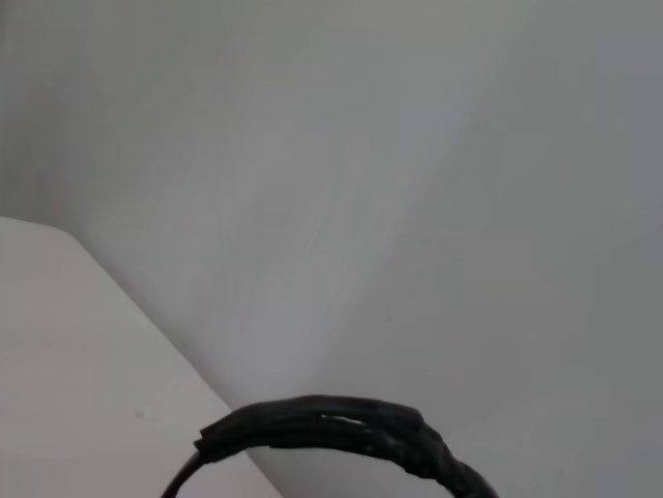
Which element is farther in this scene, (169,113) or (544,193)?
(169,113)

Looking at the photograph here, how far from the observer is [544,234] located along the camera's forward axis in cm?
42.5

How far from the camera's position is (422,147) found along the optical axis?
0.50 m

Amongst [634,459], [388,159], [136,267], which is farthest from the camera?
[136,267]

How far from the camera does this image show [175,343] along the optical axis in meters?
0.65

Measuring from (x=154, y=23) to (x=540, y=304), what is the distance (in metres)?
0.60

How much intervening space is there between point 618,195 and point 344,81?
265 mm

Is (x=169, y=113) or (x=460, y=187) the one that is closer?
(x=460, y=187)

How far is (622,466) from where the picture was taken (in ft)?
1.23

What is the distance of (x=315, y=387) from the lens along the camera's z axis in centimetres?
52.8

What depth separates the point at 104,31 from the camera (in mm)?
854

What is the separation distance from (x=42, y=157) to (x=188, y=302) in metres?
0.42

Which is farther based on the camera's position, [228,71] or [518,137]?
[228,71]

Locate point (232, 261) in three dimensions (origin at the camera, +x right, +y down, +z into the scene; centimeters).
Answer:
(-10.5, 1.1, 61.9)

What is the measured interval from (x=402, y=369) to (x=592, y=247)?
0.16 m

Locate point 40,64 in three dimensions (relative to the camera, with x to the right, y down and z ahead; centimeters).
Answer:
(-45.1, -28.1, 96.1)

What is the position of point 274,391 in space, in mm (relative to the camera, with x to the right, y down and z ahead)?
(-57, 125, 556)

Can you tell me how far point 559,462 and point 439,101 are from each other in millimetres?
275

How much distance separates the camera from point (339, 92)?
0.57 metres

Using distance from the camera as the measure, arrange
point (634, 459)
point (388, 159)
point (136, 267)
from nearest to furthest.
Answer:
point (634, 459), point (388, 159), point (136, 267)

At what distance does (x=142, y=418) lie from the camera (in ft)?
1.59

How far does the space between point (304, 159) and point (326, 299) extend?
0.14m

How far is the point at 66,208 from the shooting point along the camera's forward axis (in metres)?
0.84
